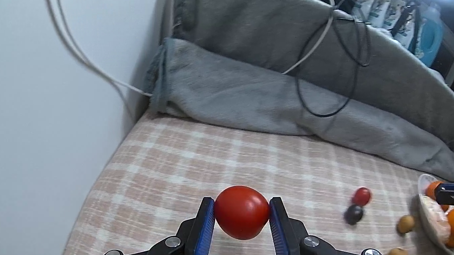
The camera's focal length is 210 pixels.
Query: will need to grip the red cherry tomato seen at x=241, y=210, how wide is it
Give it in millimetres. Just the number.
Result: 31
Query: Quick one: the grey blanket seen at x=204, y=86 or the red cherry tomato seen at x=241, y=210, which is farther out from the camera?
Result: grey blanket
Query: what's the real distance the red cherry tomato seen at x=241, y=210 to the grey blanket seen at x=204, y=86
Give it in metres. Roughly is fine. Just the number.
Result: 0.20
